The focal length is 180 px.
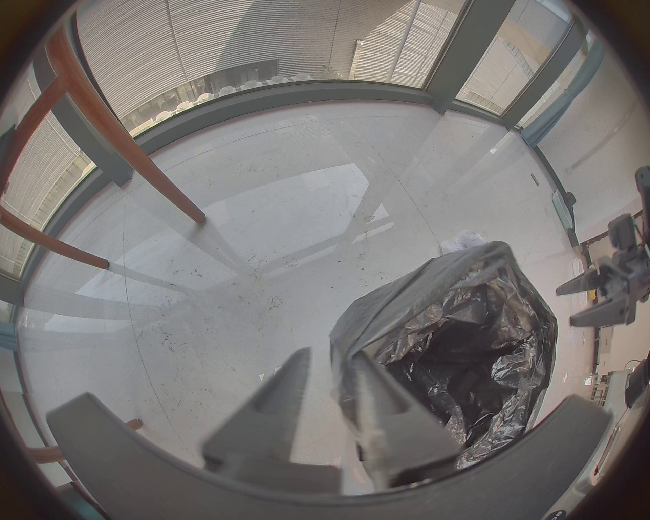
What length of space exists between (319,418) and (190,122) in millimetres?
893

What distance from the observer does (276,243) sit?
36.7 centimetres

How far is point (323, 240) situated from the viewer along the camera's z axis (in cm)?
38.3

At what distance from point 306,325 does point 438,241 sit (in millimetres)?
405

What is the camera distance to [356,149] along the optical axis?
482 millimetres

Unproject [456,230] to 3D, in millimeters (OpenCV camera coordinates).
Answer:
(395, -87, 451)

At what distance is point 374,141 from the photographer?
20.01 inches

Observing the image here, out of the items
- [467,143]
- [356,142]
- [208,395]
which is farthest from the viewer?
[467,143]

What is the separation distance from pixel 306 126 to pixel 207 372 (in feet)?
2.367

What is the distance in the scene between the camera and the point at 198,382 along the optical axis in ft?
0.860

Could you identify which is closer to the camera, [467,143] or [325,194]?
[325,194]

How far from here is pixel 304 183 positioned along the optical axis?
16.50 inches

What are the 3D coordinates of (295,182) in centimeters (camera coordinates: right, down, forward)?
(-7.8, -19.2, 41.6)

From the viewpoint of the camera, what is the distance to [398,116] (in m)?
0.592

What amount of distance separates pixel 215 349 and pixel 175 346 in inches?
3.89

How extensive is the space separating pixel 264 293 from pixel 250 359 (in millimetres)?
136

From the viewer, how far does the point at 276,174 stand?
41.7 centimetres

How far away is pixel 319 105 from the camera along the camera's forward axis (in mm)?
535

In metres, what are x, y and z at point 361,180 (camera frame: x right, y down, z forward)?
(0.096, -0.213, 0.446)

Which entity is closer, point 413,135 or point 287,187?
point 287,187

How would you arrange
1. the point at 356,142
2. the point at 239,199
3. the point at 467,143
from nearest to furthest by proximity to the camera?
1. the point at 239,199
2. the point at 356,142
3. the point at 467,143

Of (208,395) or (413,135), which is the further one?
(413,135)

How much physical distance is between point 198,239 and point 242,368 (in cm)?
29.4
